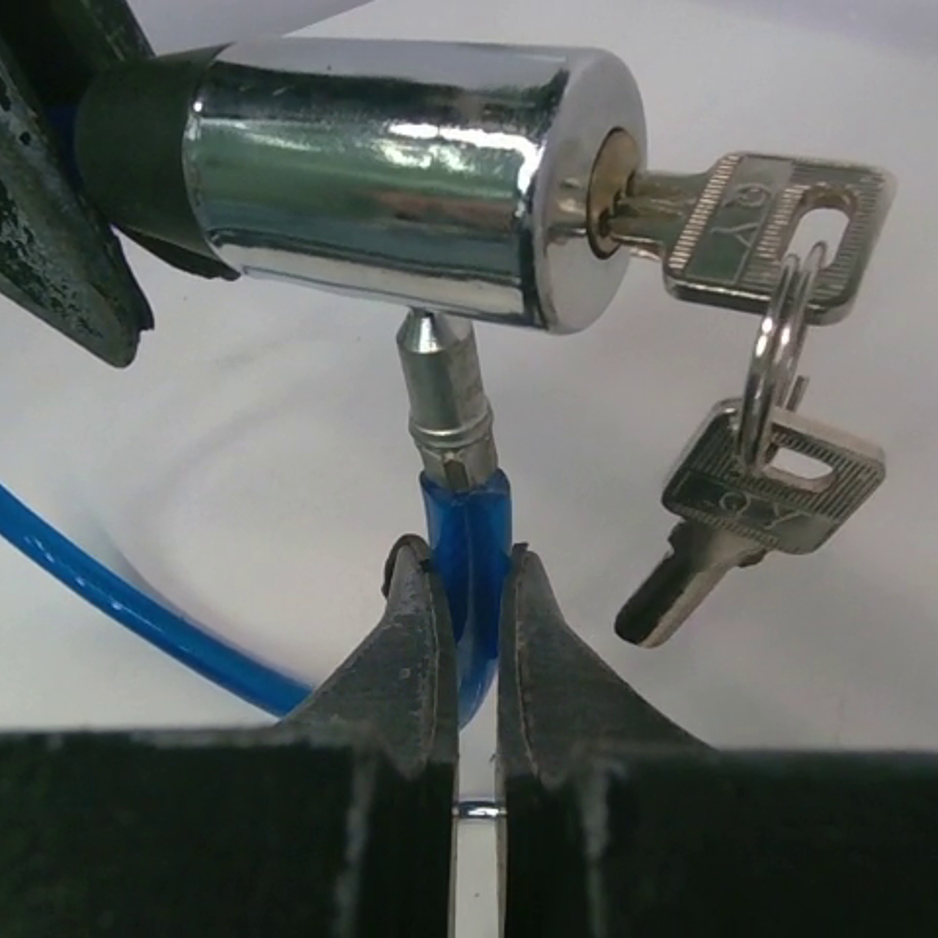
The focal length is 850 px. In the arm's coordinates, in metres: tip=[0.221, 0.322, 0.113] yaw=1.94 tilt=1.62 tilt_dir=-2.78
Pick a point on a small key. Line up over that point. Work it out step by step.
Small key: pixel (768, 509)
Spot straight below the gripper: (482, 565)
Error right in the picture ≈ 0.036 m
Error up in the picture ≈ -0.030 m, after correcting for the viewing angle (in raw pixels, the point is above the landing spot)
Picture right, in the arm's axes = (cos(yaw), sin(yaw)) = (cos(1.94), sin(1.94)) = (-0.361, 0.933)
Picture up, in the arm's axes = (-sin(yaw), cos(yaw)) = (-0.933, -0.361)
Move = error right * picture right + error up * picture up = 0.036 * (-0.361, 0.933) + (-0.030) * (-0.933, -0.361) = (0.015, 0.044) m
Target = tip + move = (0.221, 0.322) + (0.015, 0.044) = (0.236, 0.366) m
Distance to move = sqrt(0.015^2 + 0.044^2) = 0.046 m
Lined up to begin with (within 0.02 m)? 0.046 >= 0.02, so no
